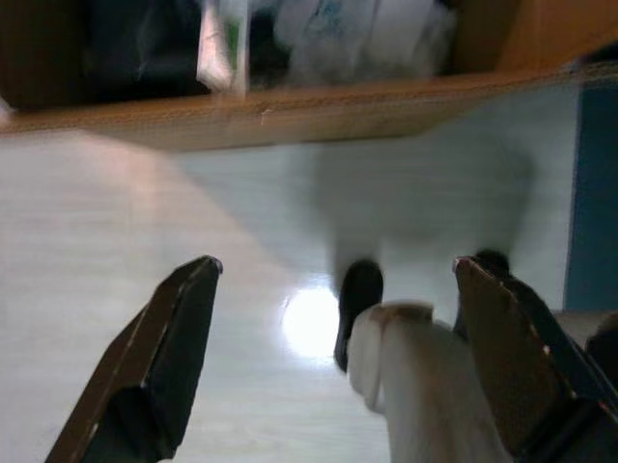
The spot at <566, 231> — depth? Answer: 61.1cm
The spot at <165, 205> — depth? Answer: 59.5cm
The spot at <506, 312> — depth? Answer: 8.6cm
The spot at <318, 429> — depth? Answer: 62.2cm
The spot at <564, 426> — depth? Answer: 6.9cm
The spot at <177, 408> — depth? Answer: 7.8cm
